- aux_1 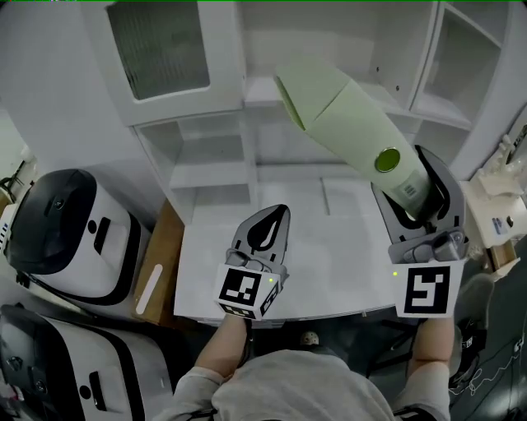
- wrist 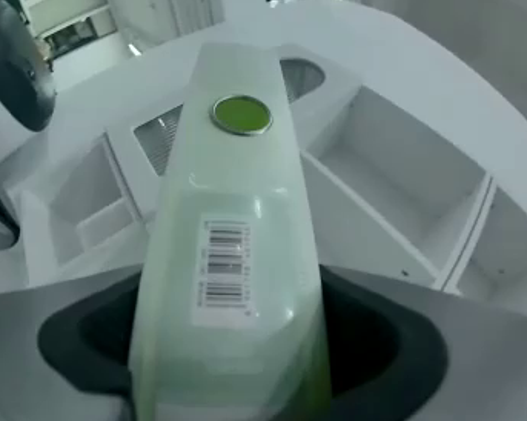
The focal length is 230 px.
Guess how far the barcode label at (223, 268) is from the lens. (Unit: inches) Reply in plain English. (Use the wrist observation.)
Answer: Estimated at 3.4 in.
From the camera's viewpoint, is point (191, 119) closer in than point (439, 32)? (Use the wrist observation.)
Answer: Yes.
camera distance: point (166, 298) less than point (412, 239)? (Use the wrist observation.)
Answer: Yes.
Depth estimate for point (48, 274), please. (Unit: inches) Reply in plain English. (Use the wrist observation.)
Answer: Maybe 14.5 in.
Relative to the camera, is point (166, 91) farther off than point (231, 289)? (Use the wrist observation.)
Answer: Yes.
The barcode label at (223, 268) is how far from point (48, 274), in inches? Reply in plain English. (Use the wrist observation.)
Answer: It comes to 20.2 in.
